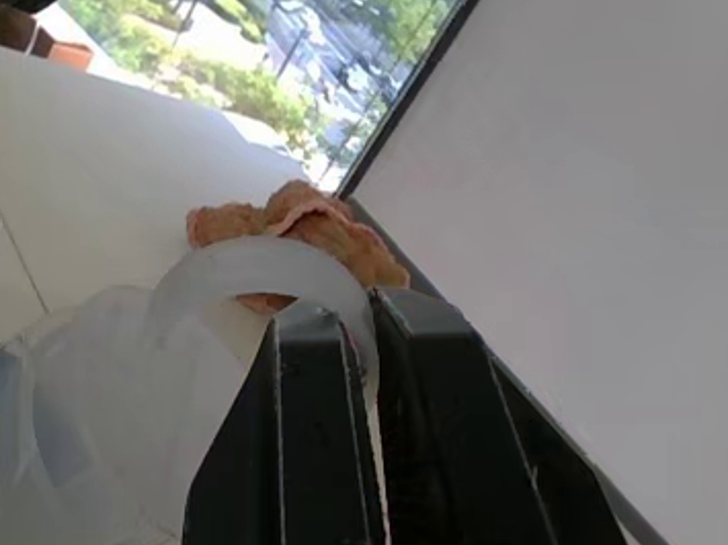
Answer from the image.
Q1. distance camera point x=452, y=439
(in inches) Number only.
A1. 2.7

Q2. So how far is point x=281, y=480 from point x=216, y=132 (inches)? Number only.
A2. 30.7

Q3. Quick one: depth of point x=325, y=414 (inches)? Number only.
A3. 2.7

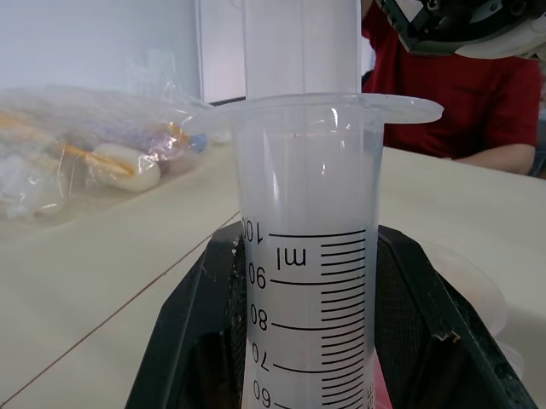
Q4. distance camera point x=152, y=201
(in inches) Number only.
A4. 15.0

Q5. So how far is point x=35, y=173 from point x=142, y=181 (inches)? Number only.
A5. 3.6

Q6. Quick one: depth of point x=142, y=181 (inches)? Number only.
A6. 13.4

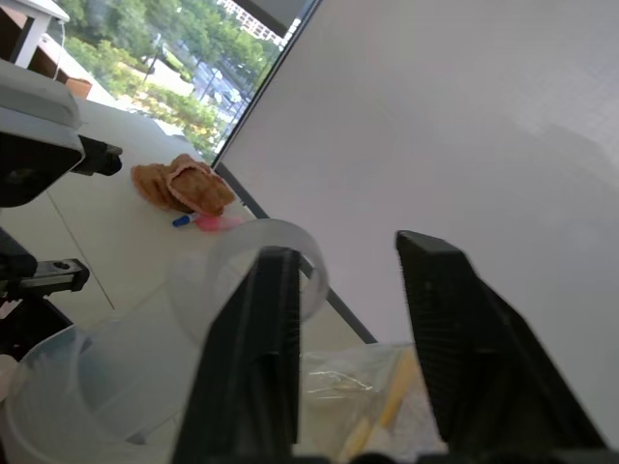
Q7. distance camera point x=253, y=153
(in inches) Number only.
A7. 39.8

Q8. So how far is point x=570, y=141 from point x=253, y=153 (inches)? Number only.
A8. 27.2

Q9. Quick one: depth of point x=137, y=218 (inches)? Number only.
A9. 21.3

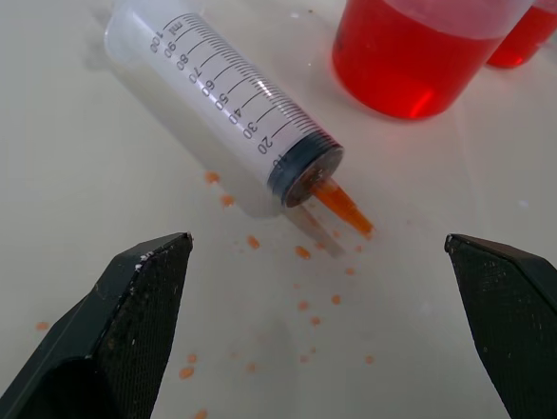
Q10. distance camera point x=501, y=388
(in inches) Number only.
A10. 2.9

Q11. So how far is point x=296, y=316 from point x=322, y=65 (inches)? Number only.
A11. 6.3

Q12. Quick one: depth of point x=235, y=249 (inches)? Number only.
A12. 6.1

